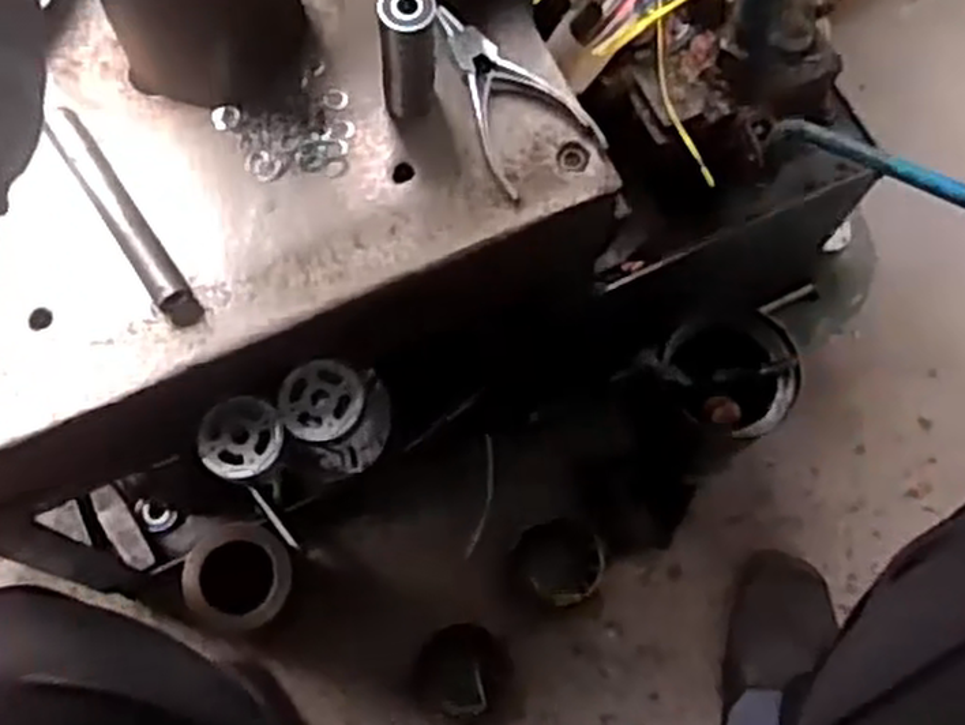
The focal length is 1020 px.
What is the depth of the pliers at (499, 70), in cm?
62.2
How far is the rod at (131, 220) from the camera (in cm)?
58.7
